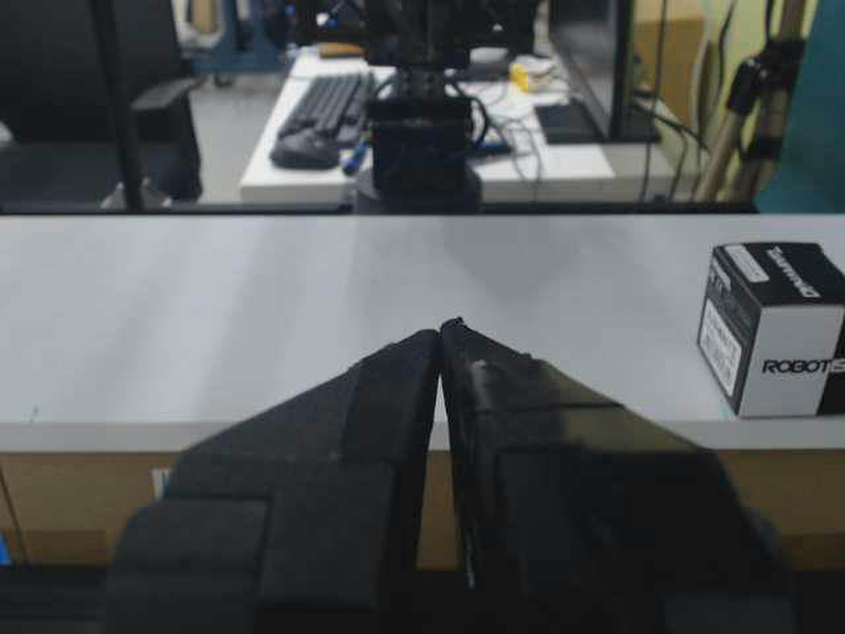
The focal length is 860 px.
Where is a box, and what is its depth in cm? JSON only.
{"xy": [773, 329], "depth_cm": 34.1}
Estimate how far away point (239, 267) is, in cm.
48.9
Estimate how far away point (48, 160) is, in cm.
156.0
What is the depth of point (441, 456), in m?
0.393
